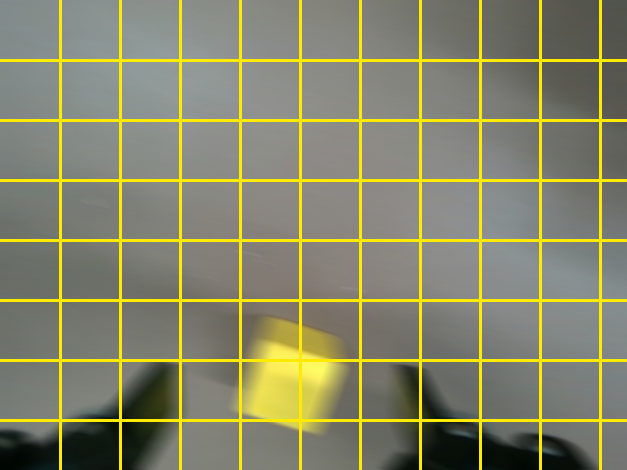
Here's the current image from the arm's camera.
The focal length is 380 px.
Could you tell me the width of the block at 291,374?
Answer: Approximately 5.0cm.
